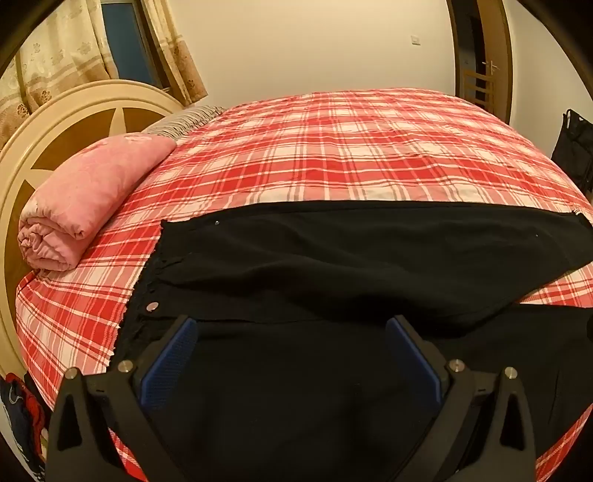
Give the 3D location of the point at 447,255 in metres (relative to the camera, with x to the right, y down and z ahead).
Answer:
(0.187, 0.003, 0.222)

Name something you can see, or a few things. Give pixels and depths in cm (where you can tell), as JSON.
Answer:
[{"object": "rolled pink quilt", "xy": [89, 200]}, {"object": "striped pillow", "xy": [185, 119], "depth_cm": 89.4}, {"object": "cream headboard", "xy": [48, 130]}, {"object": "silver button", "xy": [152, 306], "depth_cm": 22.5}, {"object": "red plaid bed", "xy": [334, 149], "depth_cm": 45.6}]

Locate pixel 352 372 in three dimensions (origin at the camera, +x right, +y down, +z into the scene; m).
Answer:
(0.049, 0.093, 0.156)

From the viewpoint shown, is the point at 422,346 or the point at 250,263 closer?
the point at 422,346

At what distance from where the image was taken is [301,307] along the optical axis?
0.201 metres

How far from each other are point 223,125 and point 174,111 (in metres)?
0.811

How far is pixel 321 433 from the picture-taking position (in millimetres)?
131

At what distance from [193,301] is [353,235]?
201mm

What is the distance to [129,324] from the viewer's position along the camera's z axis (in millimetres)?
221

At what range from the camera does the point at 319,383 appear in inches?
6.14

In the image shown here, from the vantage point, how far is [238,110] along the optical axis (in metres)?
1.039

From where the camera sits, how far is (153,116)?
1042 millimetres

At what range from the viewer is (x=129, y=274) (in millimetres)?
301

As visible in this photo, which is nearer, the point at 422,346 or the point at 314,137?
the point at 422,346

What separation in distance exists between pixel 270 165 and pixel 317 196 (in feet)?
0.515

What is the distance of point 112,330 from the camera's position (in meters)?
0.231

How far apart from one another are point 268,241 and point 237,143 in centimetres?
45.3

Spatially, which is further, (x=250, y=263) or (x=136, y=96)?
(x=136, y=96)
